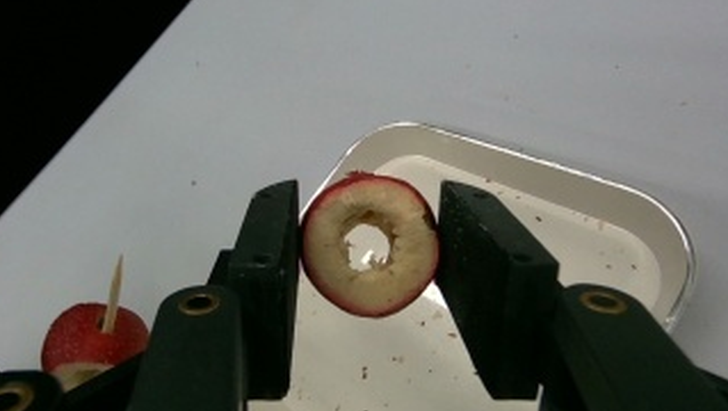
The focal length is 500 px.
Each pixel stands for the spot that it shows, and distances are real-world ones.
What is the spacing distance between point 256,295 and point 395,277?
0.077 ft

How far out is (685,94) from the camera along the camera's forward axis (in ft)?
0.677

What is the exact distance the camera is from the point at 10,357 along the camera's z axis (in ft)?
1.050

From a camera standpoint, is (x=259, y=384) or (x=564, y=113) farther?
(x=564, y=113)

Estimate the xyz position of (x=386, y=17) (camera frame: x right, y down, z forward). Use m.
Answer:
(0.014, -0.124, 0.324)

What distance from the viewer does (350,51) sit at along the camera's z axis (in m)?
0.323

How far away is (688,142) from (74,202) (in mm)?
411

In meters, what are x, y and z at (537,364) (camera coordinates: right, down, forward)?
(0.025, 0.023, 0.076)

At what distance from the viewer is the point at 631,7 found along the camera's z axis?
24.0 cm

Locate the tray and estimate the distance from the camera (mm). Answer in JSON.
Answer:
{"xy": [642, 224], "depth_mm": 179}

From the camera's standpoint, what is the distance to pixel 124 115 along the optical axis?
0.430 metres

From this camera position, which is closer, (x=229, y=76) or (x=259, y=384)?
(x=259, y=384)

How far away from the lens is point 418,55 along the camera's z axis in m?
0.290

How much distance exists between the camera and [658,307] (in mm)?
166

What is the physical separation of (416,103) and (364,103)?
3.5 cm

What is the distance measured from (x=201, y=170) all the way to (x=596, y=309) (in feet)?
0.985

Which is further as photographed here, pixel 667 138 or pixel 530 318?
pixel 667 138

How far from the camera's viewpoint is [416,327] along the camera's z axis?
0.203 m

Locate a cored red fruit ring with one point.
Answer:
(407,263)
